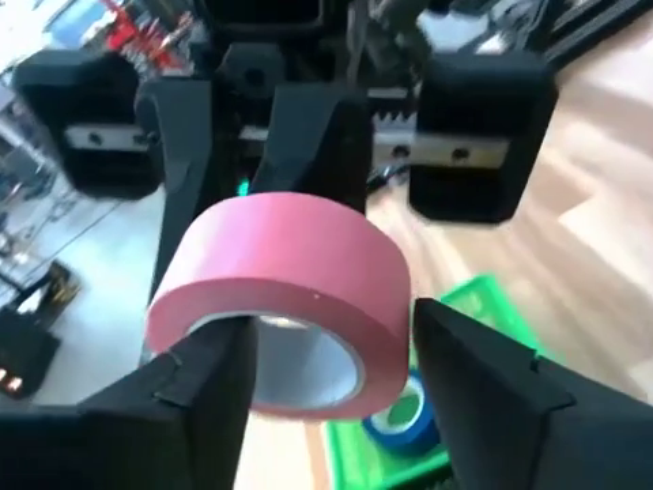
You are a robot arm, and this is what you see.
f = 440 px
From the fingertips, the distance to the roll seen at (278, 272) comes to 3.4 cm.
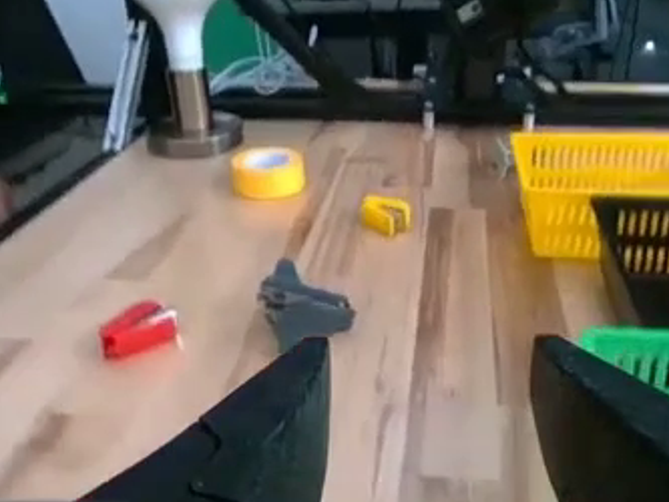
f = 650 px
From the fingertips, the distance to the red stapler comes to 28.7 cm.
